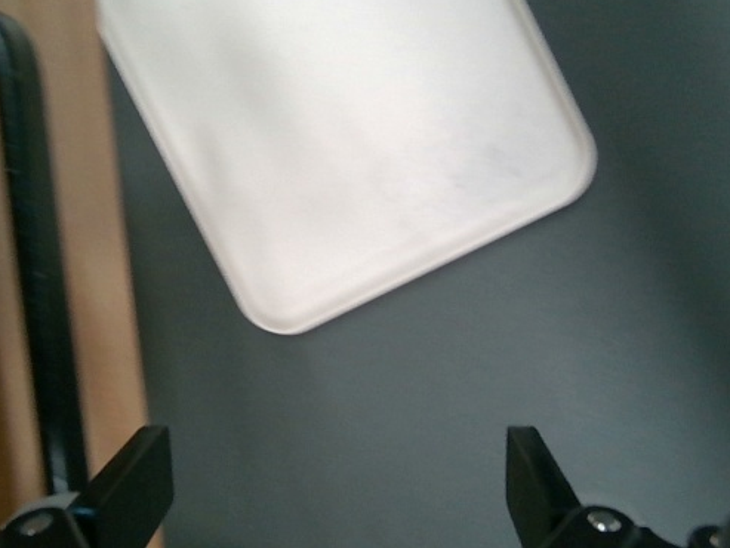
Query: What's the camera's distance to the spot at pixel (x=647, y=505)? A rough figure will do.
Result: ~0.43 metres
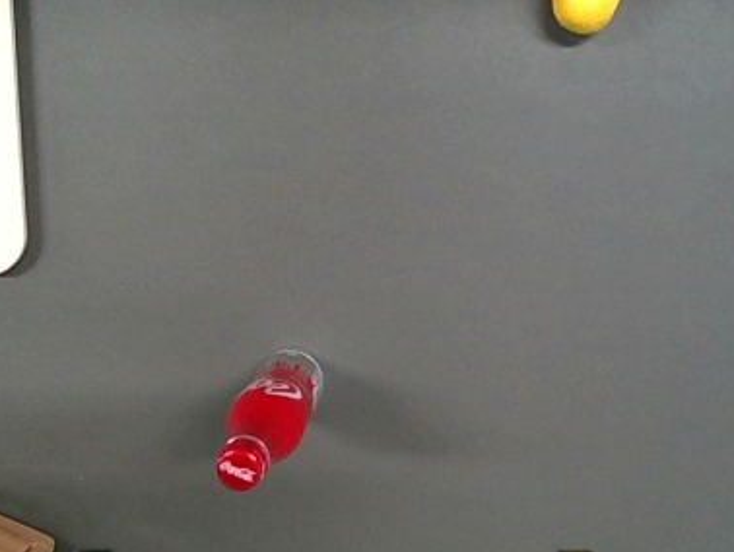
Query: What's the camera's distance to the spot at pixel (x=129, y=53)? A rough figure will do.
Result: ~0.59 metres
